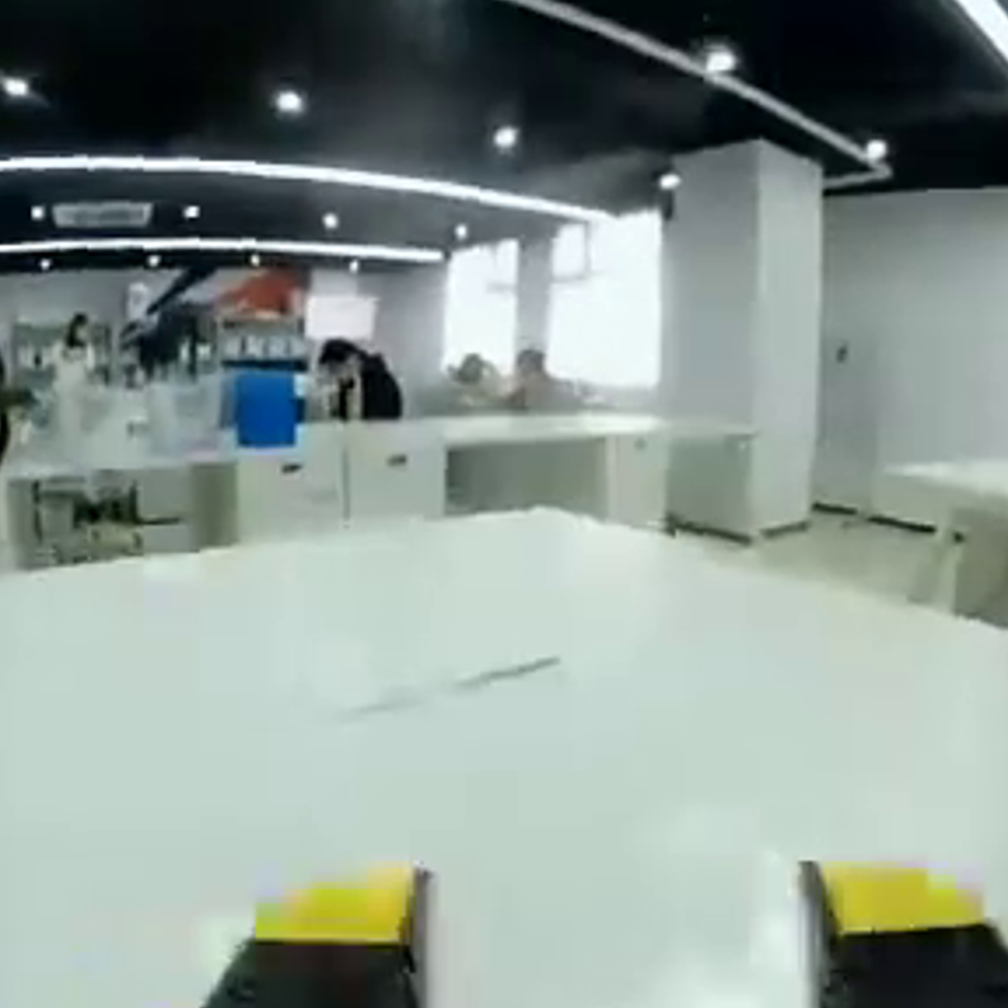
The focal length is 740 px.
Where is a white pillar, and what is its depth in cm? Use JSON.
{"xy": [743, 246], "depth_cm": 456.6}
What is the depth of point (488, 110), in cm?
417.8
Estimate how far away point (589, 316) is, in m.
5.947
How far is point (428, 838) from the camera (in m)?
0.418
